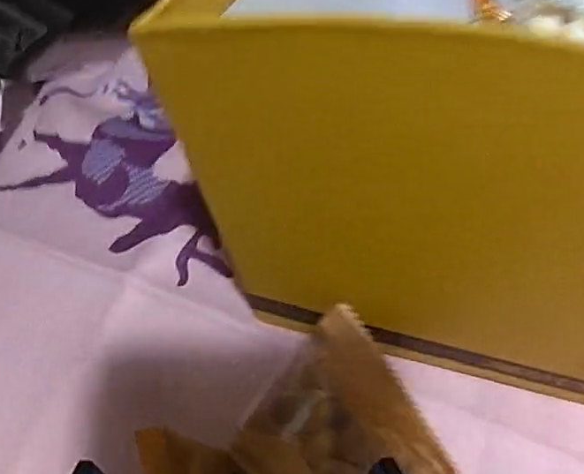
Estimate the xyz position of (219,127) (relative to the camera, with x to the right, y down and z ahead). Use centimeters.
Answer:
(-1.7, -2.7, 12.9)

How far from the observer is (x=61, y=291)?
0.234 meters

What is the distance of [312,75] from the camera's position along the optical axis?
0.348ft

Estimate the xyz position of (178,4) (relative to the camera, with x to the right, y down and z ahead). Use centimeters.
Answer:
(-2.7, -6.1, 12.9)

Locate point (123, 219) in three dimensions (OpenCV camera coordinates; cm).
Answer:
(-8.2, -1.0, 25.7)

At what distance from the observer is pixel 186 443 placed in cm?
13.9

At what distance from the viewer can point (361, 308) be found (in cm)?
16.4

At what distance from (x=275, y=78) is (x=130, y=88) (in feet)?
0.882

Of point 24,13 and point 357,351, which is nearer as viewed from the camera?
point 357,351

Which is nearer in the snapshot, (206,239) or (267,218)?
(267,218)

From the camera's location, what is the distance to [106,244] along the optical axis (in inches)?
9.79

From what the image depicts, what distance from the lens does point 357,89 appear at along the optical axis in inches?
4.10

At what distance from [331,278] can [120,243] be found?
0.418 feet

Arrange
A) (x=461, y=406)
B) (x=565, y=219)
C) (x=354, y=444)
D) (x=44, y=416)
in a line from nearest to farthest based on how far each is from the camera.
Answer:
1. (x=565, y=219)
2. (x=354, y=444)
3. (x=461, y=406)
4. (x=44, y=416)

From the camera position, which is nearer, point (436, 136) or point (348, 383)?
point (436, 136)

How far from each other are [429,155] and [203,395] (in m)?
0.120

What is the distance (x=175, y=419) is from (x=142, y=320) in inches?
1.92

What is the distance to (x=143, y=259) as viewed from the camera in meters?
0.234

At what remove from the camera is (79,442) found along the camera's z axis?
0.180 metres

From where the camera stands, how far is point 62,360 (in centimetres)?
20.7

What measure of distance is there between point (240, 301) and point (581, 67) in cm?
15.6

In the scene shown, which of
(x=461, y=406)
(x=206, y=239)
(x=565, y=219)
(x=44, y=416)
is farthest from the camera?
(x=206, y=239)

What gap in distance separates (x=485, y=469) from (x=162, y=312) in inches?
5.34
